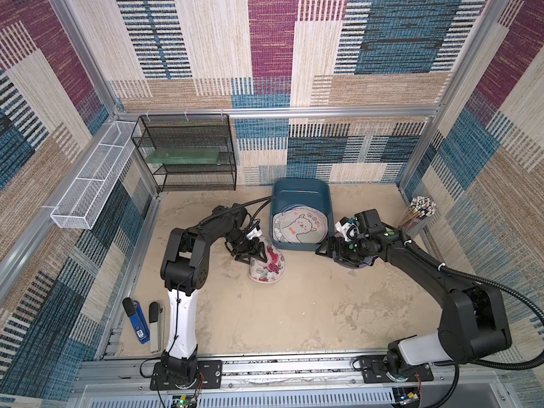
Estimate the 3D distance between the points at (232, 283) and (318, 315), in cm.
32.2
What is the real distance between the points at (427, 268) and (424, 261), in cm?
1.9
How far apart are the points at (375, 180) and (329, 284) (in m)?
0.620
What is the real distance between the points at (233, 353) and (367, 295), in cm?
48.5
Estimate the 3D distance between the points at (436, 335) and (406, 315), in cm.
37.0
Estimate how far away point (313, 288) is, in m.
0.914
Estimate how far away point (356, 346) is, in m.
0.798
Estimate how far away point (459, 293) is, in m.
0.448
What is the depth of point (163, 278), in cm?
59.0
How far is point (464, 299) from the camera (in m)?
0.438
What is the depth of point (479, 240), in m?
0.821
